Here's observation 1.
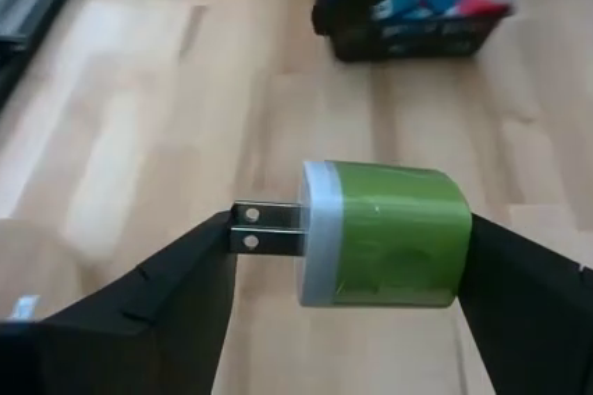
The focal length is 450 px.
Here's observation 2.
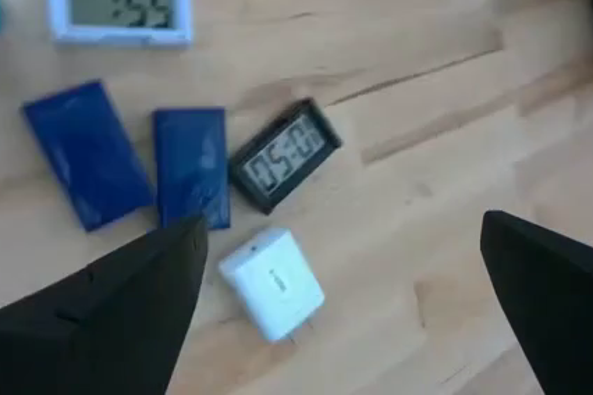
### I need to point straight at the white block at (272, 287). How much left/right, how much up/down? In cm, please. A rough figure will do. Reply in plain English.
Getting the TCP in line with the white block at (272, 287) takes 3 cm to the left and 8 cm down.

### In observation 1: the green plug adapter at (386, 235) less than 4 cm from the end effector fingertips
Yes.

